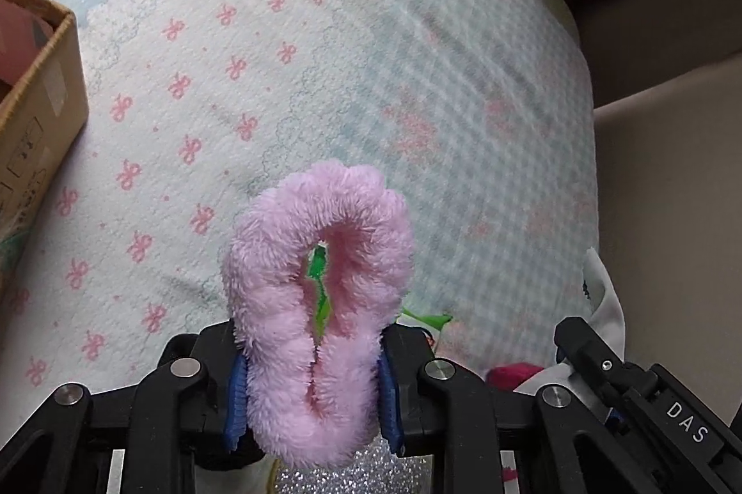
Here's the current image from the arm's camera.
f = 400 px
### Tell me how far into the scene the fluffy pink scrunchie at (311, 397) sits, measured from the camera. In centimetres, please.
~8.6cm

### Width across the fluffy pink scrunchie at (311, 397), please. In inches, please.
~1.5in

